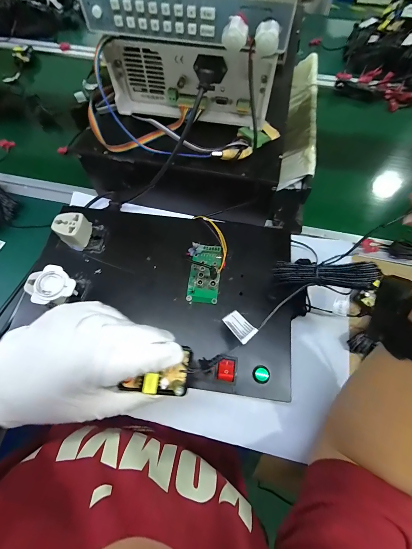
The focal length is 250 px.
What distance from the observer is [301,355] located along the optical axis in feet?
1.140

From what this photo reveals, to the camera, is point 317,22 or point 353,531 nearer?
point 353,531

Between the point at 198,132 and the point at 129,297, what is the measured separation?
1.111ft

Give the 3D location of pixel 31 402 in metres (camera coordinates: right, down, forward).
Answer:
(-0.113, 0.083, 0.165)

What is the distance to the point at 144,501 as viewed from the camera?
223 millimetres

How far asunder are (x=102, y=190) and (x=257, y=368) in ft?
1.257

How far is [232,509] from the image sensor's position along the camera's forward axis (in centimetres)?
23.2

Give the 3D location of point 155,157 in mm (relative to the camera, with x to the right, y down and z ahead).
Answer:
(-73, -169, 368)

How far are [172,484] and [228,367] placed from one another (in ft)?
0.407

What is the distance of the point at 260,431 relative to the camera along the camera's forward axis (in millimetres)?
317

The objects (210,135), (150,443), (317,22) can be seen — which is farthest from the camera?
(317,22)

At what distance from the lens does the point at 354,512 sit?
20.2 centimetres

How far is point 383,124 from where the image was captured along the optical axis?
1.874 ft

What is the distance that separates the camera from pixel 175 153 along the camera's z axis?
33.9cm

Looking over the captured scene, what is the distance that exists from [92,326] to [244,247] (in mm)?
236

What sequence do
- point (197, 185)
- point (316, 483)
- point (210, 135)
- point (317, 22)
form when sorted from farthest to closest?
point (317, 22), point (210, 135), point (197, 185), point (316, 483)

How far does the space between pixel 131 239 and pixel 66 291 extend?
114 mm

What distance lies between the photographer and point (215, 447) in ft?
1.463

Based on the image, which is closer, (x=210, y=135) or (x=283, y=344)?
(x=283, y=344)

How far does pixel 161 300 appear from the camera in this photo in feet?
1.072

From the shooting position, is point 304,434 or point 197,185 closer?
point 304,434

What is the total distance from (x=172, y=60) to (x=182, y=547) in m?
0.495

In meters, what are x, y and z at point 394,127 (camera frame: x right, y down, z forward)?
(0.416, -0.325, 0.562)
